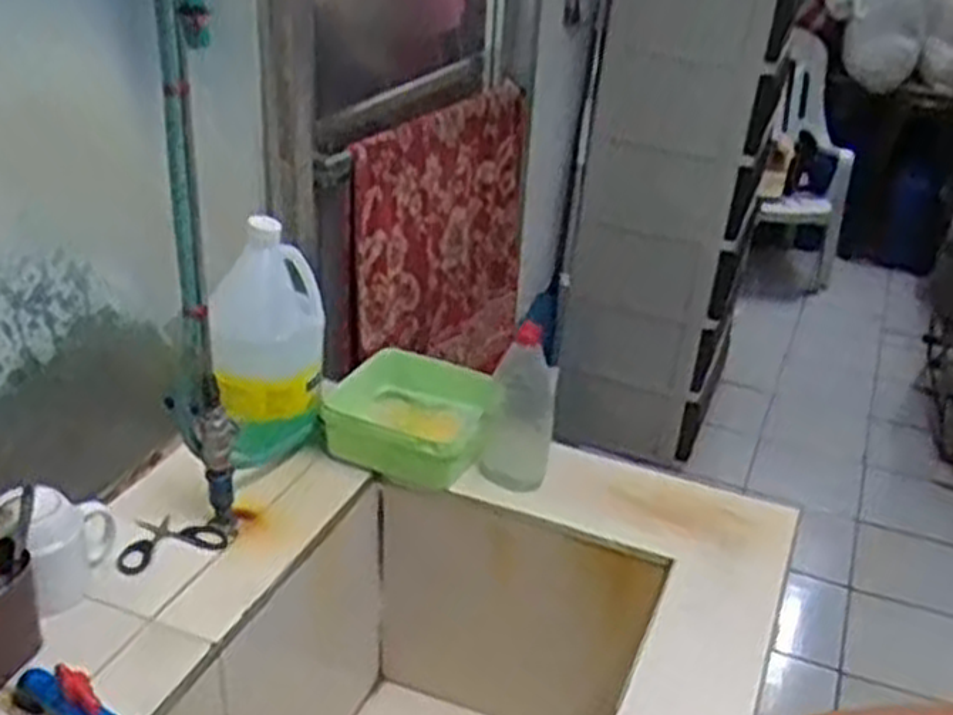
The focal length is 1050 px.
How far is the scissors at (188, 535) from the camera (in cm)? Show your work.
Opposite edges: (116, 564), (231, 531)
Real span parallel to the image plane ≈ 13.6 cm
Apparent span = √((231 - 116)² + (564 - 531)²) = 120 px
Depth = focal length · real span / apparent span = 1050 · 13.6 / 120 = 119.0 cm
